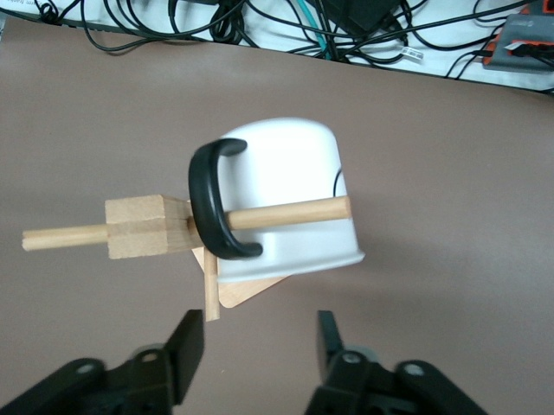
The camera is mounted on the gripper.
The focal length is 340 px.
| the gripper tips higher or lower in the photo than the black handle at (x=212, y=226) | lower |
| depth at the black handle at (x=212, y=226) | 15.6 centimeters |
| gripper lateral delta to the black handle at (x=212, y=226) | left 2.1 centimeters |
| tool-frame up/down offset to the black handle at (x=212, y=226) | up 5.5 centimeters |
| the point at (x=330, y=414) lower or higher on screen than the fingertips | lower |
